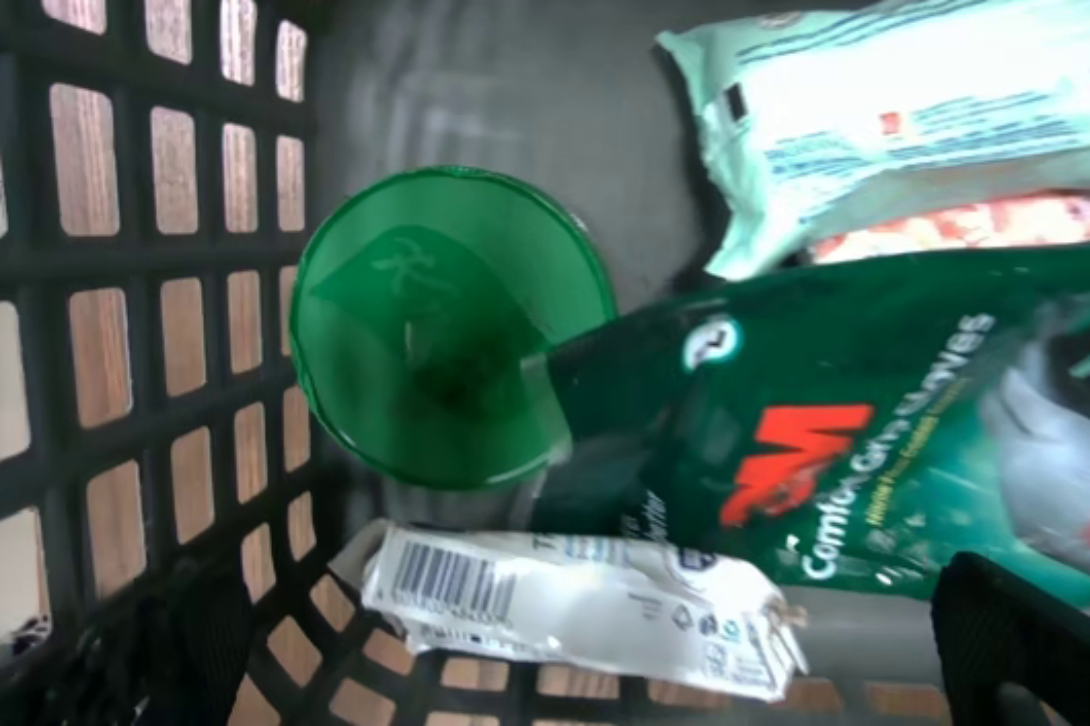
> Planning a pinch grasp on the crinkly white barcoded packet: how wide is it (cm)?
3.1 centimeters
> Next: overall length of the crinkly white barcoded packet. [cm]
11.0 centimeters
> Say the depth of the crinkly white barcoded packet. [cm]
16.6 centimeters
